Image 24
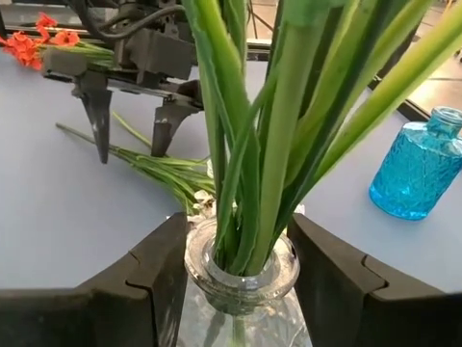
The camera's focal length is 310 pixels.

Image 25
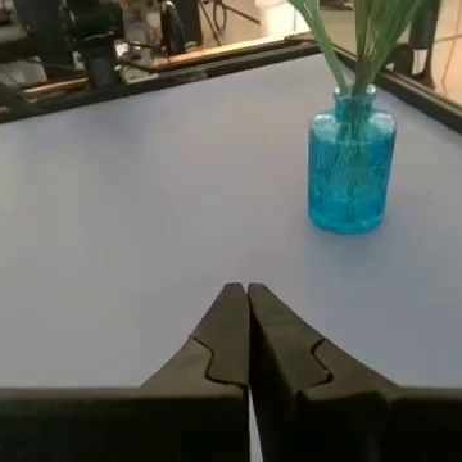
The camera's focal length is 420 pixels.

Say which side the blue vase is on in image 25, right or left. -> Right
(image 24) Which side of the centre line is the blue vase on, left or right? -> Right
